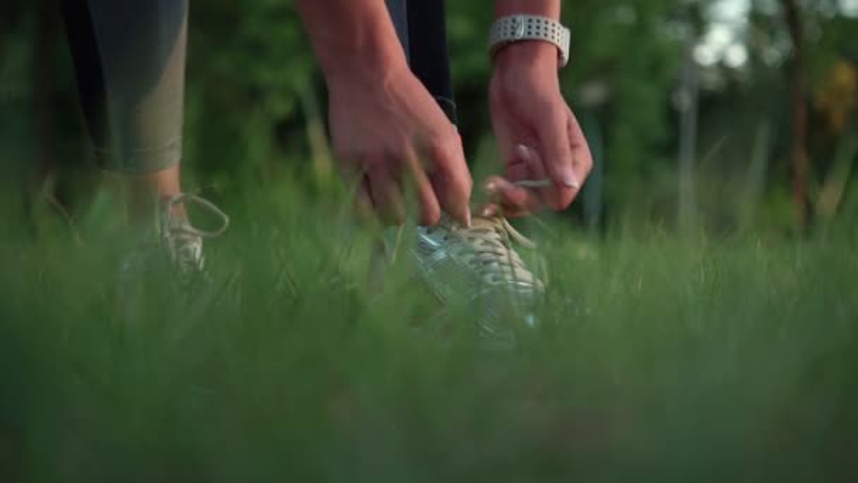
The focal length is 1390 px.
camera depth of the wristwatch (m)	1.21
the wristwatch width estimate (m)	0.02
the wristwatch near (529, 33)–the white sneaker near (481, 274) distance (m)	0.21
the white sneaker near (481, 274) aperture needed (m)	0.08
